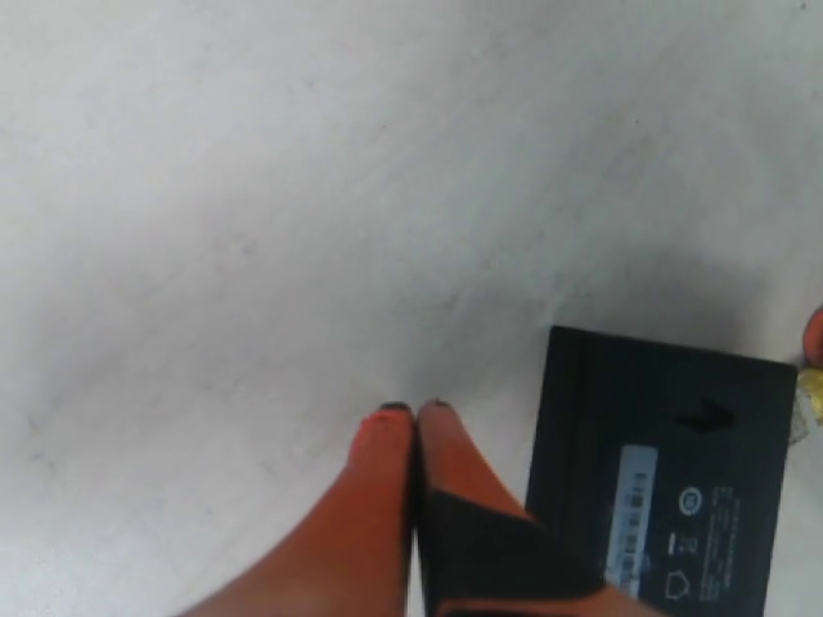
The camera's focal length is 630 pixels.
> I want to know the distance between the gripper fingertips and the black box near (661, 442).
From the fingertips, the distance to the black box comes to 5.1cm.
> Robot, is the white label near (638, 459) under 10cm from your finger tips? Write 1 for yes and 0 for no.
1
